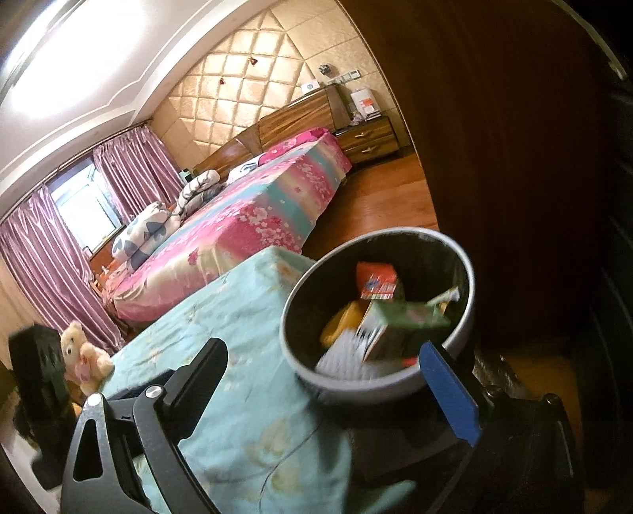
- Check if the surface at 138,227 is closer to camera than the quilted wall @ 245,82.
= yes
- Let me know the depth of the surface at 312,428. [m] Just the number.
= 0.16
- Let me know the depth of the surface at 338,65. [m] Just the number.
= 1.55
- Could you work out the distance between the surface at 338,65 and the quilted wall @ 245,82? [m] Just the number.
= 0.96
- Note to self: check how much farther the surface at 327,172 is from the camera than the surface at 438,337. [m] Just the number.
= 1.32
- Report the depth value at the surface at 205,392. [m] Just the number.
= 0.08
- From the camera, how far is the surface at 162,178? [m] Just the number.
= 2.41
